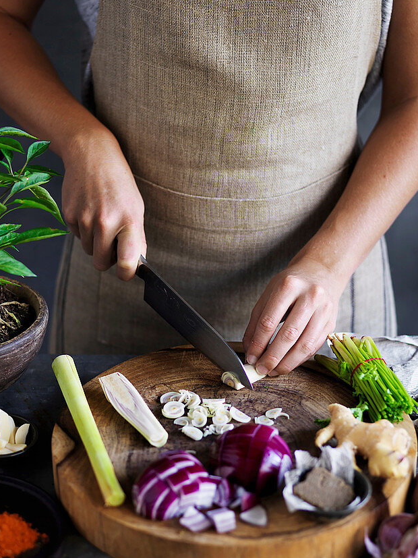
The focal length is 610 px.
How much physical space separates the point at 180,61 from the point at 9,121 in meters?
0.96

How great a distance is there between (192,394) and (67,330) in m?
0.68

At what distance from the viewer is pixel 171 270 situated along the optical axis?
1.38 m

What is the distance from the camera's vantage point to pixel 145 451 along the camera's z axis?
892 mm

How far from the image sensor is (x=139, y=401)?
3.18 ft

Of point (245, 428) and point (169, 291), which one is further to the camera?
point (169, 291)

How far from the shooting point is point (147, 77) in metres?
1.22

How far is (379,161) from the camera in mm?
1294

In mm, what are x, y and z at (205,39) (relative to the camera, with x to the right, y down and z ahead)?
(-7, -446, 1146)

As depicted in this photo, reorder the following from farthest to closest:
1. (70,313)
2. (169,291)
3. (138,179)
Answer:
(70,313), (138,179), (169,291)

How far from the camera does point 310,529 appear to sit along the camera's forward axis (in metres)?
0.75

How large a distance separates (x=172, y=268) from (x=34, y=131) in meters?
0.42

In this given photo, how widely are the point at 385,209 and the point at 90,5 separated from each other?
803 millimetres

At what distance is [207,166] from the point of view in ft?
4.11

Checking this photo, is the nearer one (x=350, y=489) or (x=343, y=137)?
(x=350, y=489)

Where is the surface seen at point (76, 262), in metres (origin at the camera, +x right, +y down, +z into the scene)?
(-0.33, -0.04, 1.52)

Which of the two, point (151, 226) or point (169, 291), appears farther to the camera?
point (151, 226)

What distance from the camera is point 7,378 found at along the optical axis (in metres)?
0.99

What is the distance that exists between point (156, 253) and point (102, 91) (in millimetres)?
370

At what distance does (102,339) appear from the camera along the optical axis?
1.51m

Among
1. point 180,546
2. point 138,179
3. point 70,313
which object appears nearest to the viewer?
point 180,546

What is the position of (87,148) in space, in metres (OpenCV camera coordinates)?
(-0.24, -0.25, 1.19)

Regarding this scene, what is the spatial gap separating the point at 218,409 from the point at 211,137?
0.55m
